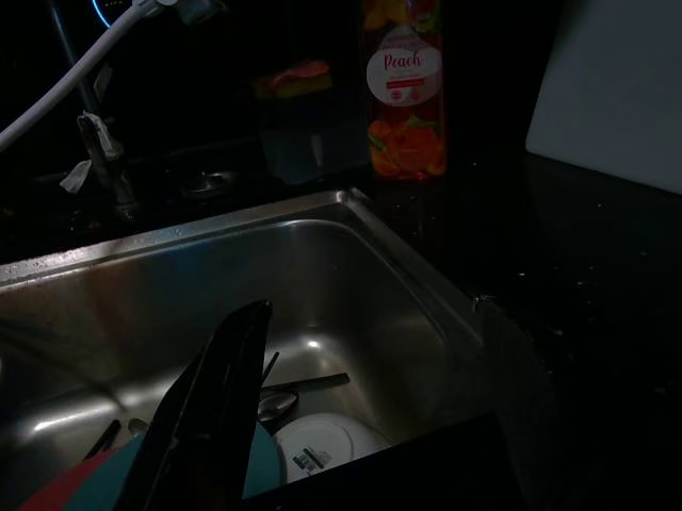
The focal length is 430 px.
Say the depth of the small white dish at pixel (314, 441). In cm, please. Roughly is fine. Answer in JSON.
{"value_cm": 41}

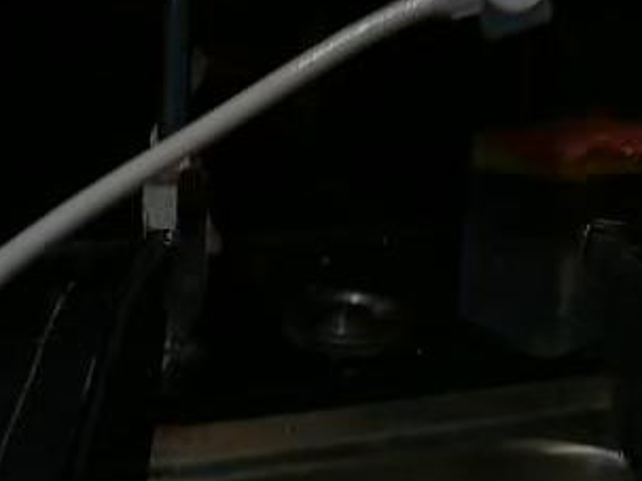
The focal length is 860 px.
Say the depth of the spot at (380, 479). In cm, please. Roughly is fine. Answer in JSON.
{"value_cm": 47}

